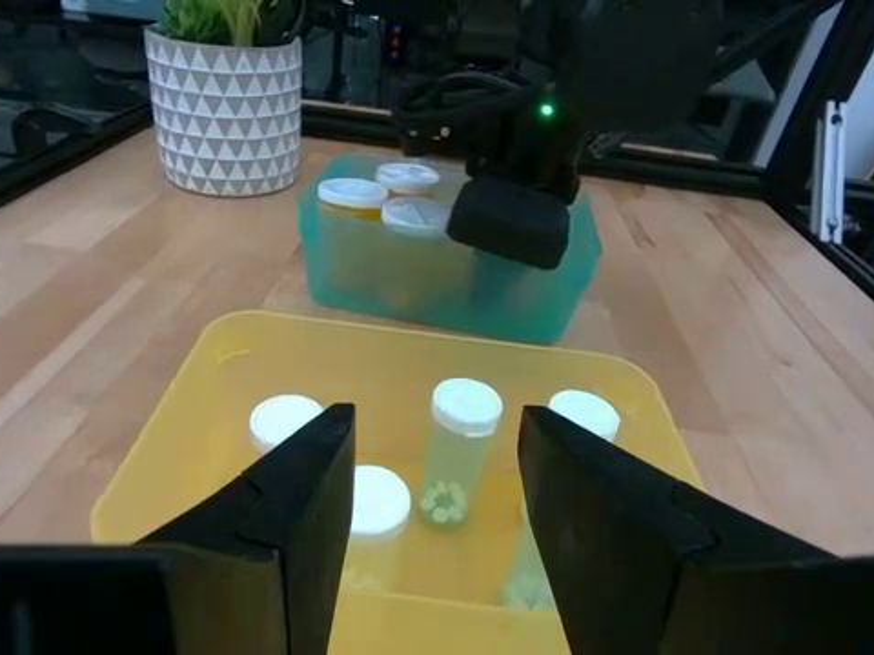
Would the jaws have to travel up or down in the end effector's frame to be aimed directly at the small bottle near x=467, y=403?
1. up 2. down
2
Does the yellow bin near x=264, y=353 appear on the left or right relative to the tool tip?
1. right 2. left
2
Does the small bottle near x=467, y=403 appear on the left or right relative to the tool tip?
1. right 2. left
1
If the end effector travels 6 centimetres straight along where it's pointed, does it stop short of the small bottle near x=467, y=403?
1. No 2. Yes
2
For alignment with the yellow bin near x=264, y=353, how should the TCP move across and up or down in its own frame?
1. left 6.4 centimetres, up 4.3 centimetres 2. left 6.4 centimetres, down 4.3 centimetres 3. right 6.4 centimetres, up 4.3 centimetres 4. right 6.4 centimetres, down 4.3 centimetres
2
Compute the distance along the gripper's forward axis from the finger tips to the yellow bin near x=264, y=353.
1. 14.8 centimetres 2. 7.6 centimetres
1
